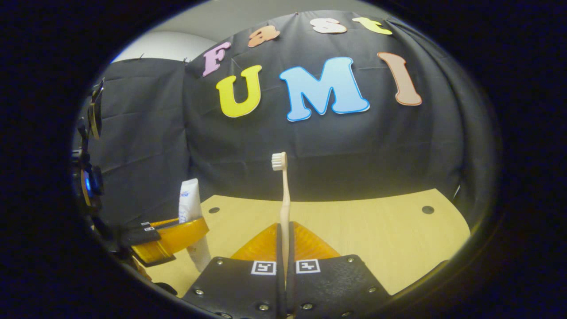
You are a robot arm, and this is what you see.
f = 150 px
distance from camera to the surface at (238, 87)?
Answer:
65.7 centimetres
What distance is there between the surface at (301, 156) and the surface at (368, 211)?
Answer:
37.0 centimetres
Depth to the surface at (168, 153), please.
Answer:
79.7 centimetres
